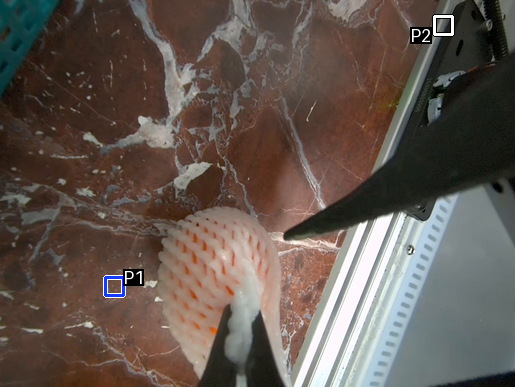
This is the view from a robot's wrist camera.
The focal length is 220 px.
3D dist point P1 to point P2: 36 cm
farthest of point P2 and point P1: point P2
